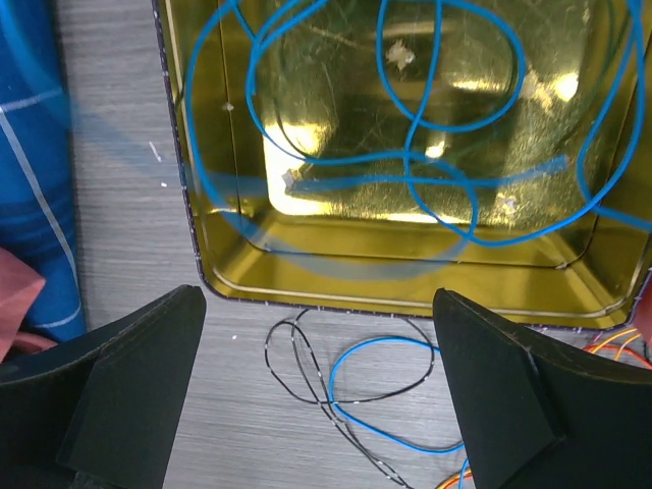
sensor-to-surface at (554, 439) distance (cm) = 7.2
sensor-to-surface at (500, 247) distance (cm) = 19.0
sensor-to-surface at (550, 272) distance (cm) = 18.5
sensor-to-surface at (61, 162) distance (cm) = 20.4
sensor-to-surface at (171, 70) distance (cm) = 13.5
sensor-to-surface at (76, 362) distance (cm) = 7.6
